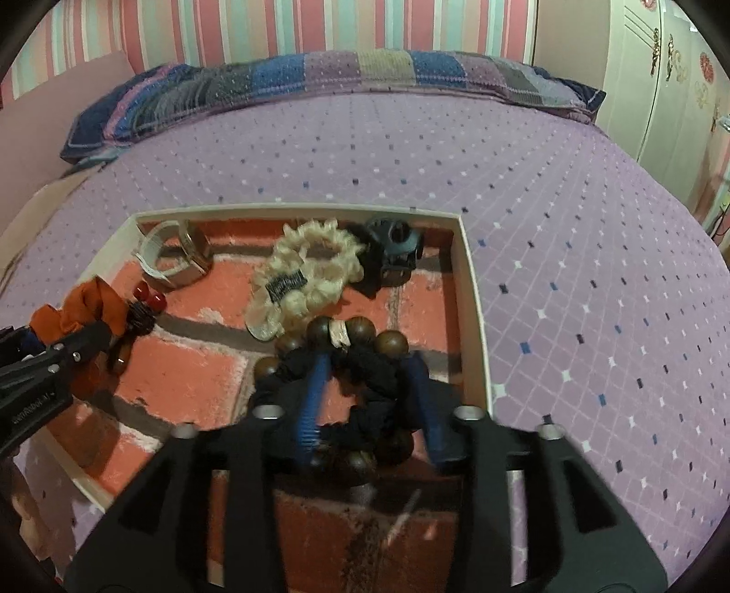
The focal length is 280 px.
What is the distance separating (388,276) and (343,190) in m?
0.138

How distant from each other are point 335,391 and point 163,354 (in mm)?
125

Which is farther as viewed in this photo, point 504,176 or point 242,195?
point 504,176

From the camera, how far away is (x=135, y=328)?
0.552 feet

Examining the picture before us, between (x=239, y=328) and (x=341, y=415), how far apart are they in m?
0.089

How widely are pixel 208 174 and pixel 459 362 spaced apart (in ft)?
1.301

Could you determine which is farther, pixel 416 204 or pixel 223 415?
pixel 416 204

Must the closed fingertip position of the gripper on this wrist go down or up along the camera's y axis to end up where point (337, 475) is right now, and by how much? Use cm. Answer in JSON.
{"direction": "down", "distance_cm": 4.6}

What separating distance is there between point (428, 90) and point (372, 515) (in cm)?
92.6

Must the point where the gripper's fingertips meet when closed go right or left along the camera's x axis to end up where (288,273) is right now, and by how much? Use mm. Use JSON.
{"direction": "left", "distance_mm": 49}

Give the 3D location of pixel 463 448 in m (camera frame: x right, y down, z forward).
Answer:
(0.027, 0.043, 0.064)

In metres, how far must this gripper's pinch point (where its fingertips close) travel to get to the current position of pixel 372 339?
0.024

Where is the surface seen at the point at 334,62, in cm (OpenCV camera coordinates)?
(-9.0, -68.0, 63.3)

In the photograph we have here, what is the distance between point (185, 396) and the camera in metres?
0.139

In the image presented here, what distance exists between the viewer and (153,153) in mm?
492

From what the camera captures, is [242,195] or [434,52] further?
[434,52]

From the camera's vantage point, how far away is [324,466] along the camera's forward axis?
0.106 m

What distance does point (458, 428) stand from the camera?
7.0cm

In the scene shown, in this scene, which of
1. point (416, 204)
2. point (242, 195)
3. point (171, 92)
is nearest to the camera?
point (416, 204)

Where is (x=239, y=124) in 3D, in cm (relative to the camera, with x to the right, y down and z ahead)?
(-29.1, -38.6, 52.7)

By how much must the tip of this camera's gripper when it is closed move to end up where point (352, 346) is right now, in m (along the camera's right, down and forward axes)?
(-0.007, -0.008, 0.013)

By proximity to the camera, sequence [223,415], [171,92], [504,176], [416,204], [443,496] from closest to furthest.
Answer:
[443,496], [223,415], [416,204], [504,176], [171,92]

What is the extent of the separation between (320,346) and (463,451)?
9.6 centimetres

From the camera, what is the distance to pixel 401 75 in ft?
2.145

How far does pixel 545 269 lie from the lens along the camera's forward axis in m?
0.206

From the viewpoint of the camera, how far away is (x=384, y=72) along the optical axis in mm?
649

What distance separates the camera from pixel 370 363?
131 millimetres
